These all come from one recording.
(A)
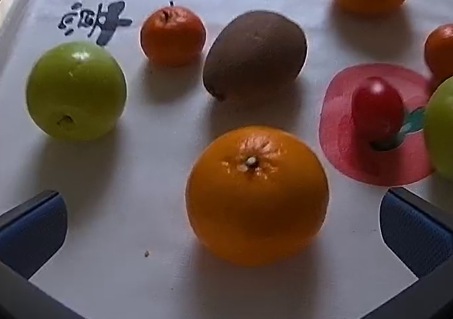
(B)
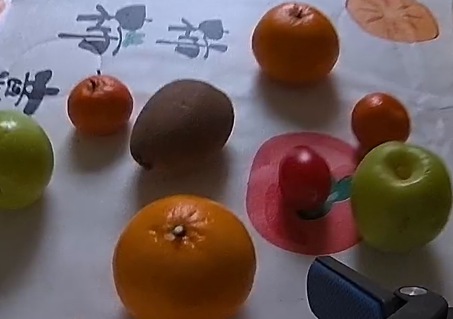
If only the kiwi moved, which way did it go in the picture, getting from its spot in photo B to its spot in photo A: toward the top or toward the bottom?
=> toward the top
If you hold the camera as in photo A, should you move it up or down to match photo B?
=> up
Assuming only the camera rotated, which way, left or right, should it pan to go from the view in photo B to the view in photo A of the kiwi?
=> left
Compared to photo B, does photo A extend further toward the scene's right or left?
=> left
